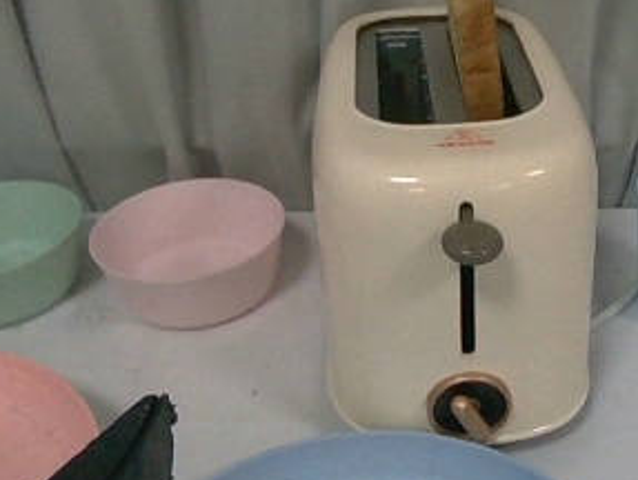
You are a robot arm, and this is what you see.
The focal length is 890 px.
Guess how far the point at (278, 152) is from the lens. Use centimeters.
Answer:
59.9
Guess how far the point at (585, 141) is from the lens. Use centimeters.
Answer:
37.4
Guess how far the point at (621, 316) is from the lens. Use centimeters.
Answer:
51.4
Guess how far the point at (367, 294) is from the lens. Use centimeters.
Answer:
38.6
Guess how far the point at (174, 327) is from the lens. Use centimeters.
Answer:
54.3
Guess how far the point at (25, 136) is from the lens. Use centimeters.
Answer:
62.2
